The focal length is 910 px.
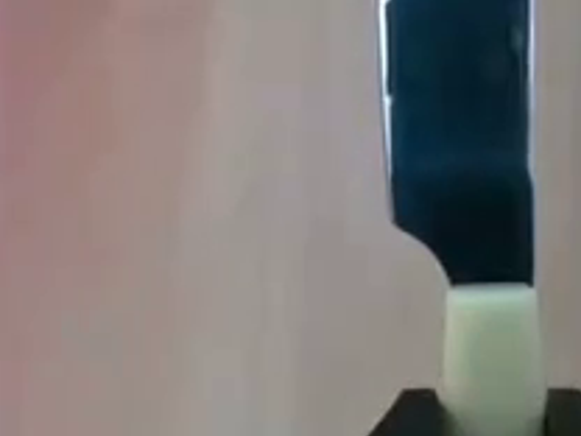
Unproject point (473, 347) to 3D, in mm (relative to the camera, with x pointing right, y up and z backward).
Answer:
(20, -14, -94)

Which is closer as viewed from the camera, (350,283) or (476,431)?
(476,431)

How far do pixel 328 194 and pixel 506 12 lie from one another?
0.084 meters

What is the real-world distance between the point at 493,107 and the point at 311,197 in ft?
0.273

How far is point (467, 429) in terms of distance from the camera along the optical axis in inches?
3.68

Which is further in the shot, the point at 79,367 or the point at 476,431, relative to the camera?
the point at 79,367

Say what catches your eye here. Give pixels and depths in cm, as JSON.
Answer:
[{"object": "dark blade", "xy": [462, 62], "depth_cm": 9.3}]

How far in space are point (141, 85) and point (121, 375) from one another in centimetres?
6.0

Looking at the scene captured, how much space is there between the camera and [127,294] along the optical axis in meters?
0.191

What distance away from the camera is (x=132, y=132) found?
188 millimetres

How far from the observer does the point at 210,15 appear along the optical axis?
180 mm

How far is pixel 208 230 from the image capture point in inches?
7.20

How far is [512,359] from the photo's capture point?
0.306ft

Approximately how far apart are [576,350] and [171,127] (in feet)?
0.294

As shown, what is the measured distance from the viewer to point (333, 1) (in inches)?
6.69

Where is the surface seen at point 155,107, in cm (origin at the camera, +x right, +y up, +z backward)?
(-2.6, 2.2, -18.6)

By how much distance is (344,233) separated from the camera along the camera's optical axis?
0.172 m

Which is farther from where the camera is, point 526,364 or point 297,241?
point 297,241
